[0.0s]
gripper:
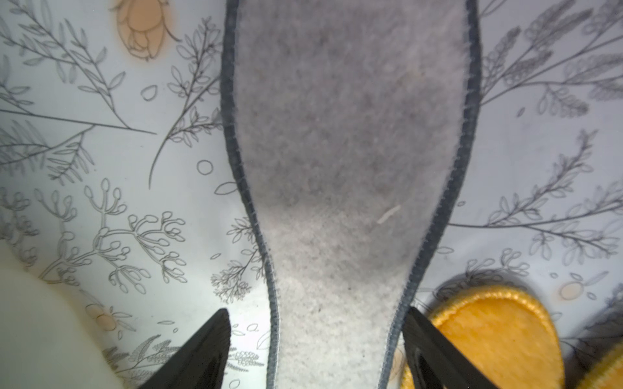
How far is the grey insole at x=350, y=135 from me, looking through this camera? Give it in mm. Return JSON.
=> {"result_mm": 78}
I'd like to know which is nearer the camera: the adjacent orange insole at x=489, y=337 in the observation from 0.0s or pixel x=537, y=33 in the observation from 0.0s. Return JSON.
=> {"result": "pixel x=537, y=33 in the observation from 0.0s"}
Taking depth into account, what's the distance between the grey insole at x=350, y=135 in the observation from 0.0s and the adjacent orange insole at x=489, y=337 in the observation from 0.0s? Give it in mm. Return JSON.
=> {"result_mm": 100}
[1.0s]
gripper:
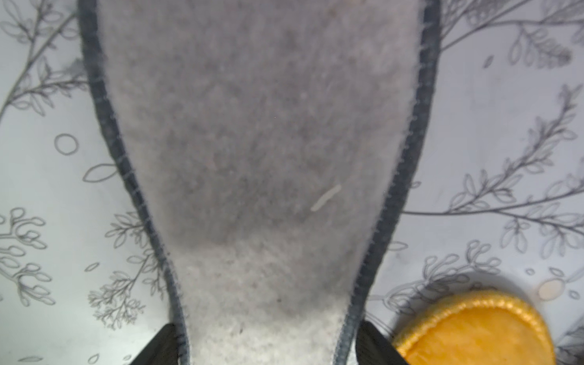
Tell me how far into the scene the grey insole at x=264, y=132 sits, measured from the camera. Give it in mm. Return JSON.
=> {"result_mm": 71}
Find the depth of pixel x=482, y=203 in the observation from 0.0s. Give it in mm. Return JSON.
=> {"result_mm": 85}
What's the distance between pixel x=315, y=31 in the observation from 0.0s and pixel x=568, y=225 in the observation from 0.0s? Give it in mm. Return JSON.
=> {"result_mm": 116}
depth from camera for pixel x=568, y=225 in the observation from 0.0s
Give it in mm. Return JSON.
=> {"result_mm": 85}
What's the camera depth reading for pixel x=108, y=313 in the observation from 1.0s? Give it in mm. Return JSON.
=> {"result_mm": 88}
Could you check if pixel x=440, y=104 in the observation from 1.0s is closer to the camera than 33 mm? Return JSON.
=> {"result": false}
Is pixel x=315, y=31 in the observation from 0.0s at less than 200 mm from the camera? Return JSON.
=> {"result": true}
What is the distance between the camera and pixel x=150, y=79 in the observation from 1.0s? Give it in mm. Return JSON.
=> {"result_mm": 65}
